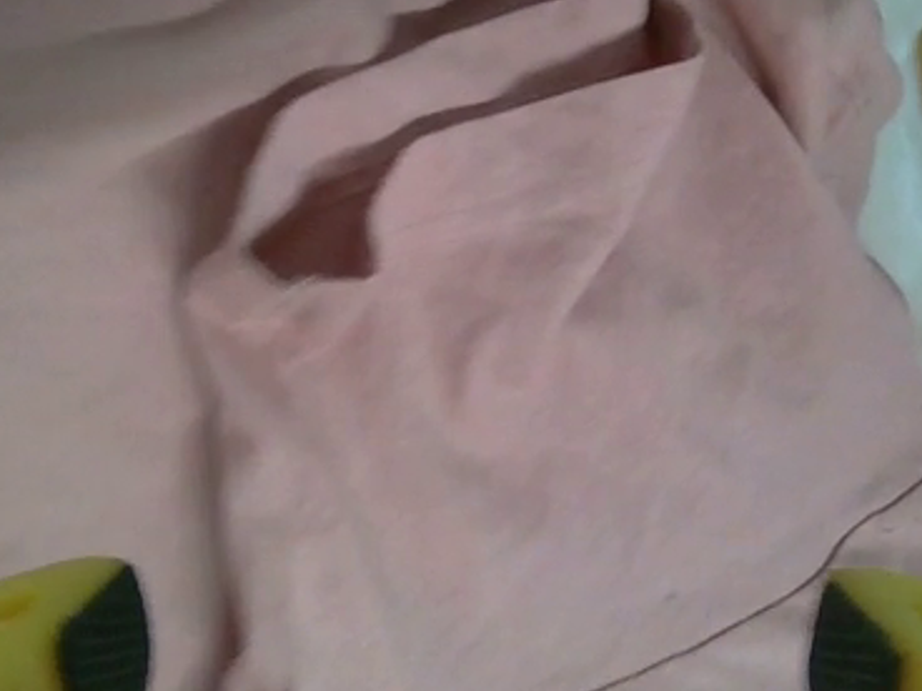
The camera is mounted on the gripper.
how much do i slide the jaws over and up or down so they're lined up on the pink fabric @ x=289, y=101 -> 1.6 inches left; 0.4 inches up
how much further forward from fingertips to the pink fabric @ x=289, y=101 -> approx. 5.2 inches
